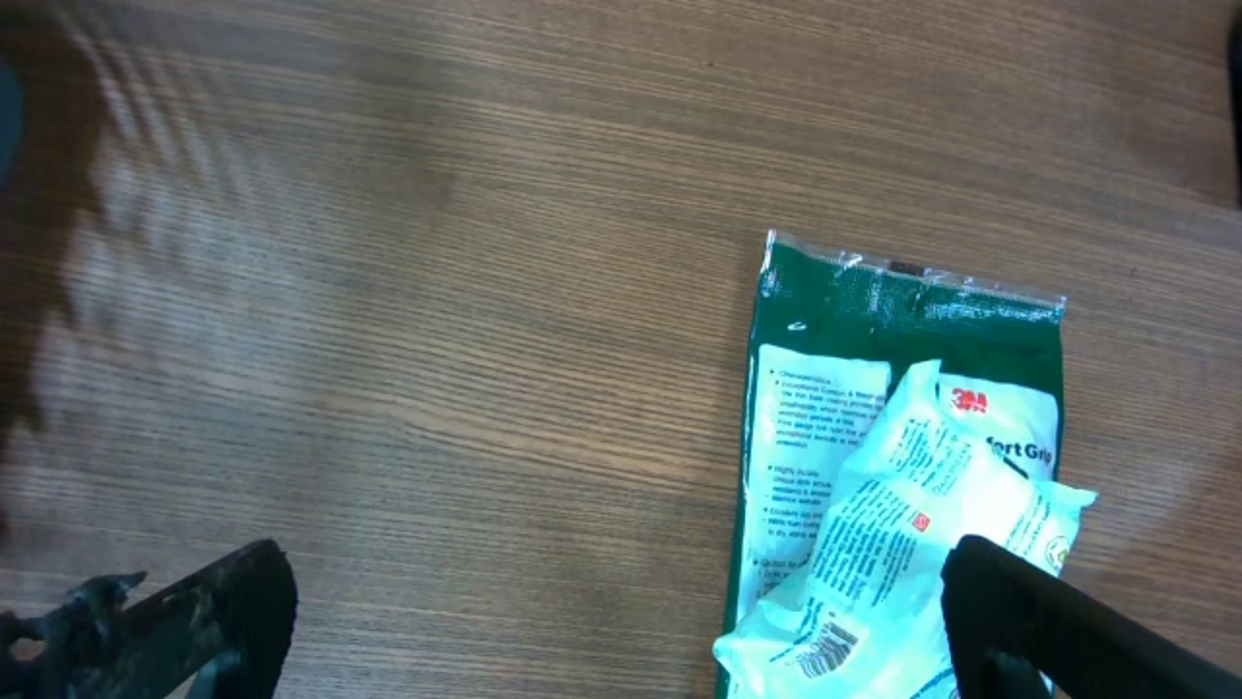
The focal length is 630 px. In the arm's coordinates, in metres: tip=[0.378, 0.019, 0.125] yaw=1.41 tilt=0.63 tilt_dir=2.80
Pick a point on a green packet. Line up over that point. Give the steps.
Green packet: at (860, 313)
Spot straight below the gripper: (571, 505)
Error right in the image ~ 0.111 m
Error up in the image ~ 0.074 m
Image right, in the arm's axes = (cos(yaw), sin(yaw)) = (cos(1.41), sin(1.41)) = (0.160, 0.987)
Image up, in the arm's axes = (-sin(yaw), cos(yaw)) = (-0.987, 0.160)
Move = error right * image right + error up * image up = 0.111 * (0.160, 0.987) + 0.074 * (-0.987, 0.160) = (-0.055, 0.121) m
New position = tip + move = (0.378, 0.019) + (-0.055, 0.121) = (0.323, 0.140) m
Length of the move = sqrt((-0.055)**2 + 0.121**2) = 0.133 m
Already lined up (within 0.02 m)? 0.133 >= 0.02, so no
